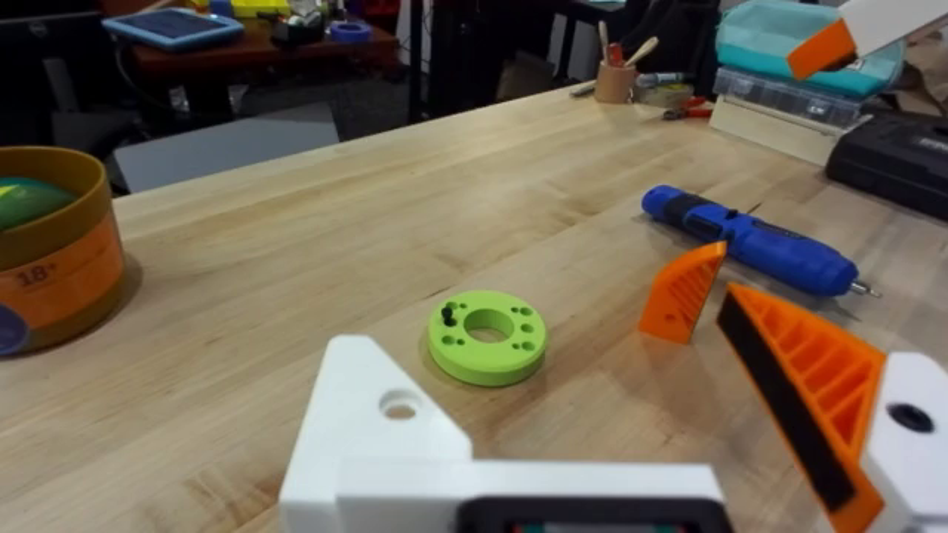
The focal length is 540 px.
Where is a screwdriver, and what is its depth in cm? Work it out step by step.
Pixel: (775, 250)
Opposite edges: (753, 266), (770, 225)
Size in the image = sqrt((770 - 753)^2 + (266 - 225)^2) = 44 px
True size: about 4.2 cm
Distance from the camera = focal length * true size / size in the image = 540 * 4.2 / 44 = 51.5 cm
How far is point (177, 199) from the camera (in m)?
0.55
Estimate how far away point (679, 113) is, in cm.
86.1
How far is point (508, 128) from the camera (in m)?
0.78
